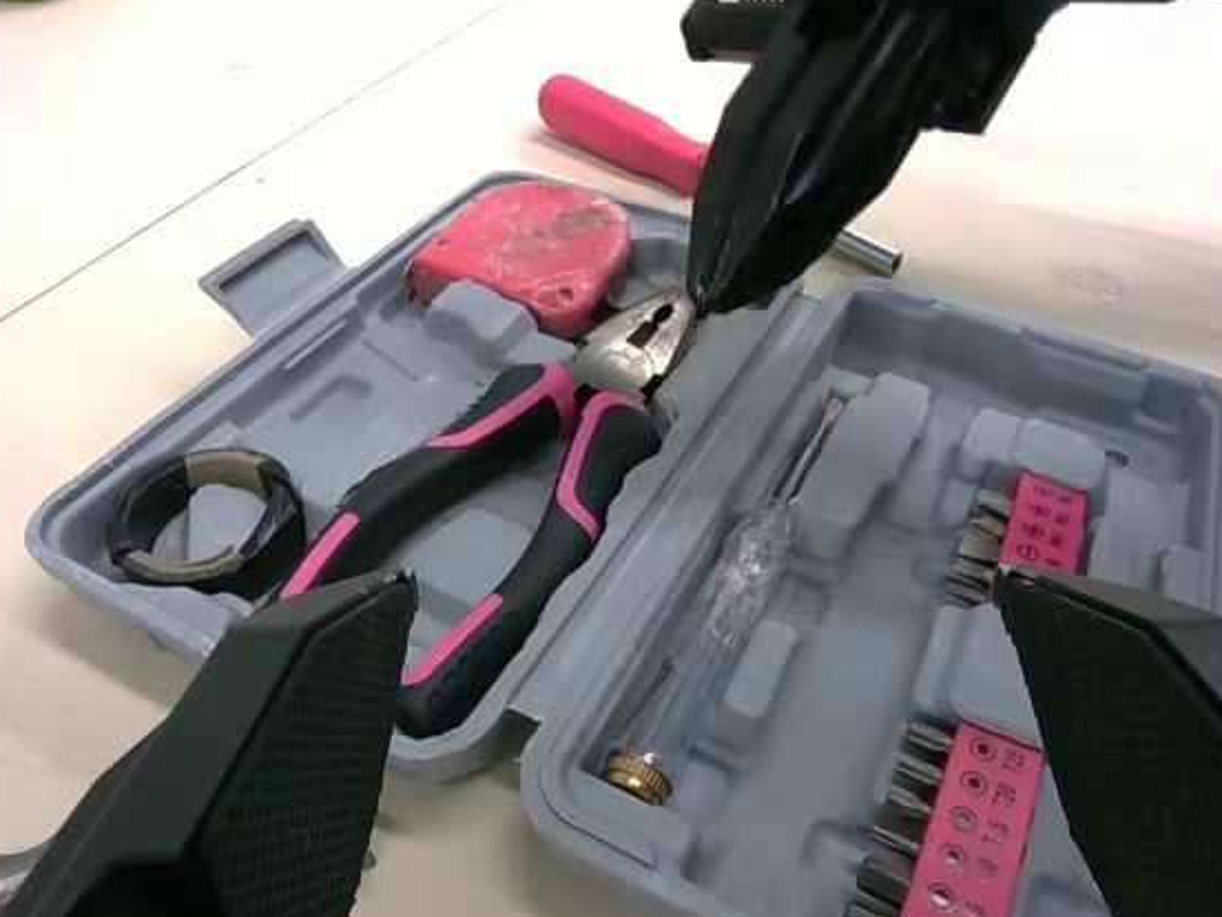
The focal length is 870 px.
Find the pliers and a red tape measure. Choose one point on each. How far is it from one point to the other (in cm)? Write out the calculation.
Pliers: at (581, 483), depth ≈ 20.3 cm
Red tape measure: at (530, 235), depth ≈ 27.0 cm
Offset across the image ≈ 8.3 cm
Depth offset = 27.0 - 20.3 = 6.7 cm
Total distance = sqrt(offset across the image^2 + depth offset^2) = sqrt(8.3^2 + 6.7^2) = 10.7 cm
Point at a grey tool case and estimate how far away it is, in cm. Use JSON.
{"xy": [1165, 433], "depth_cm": 23.5}
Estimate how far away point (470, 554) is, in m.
0.199
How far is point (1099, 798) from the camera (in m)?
0.081
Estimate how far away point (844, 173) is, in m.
0.160
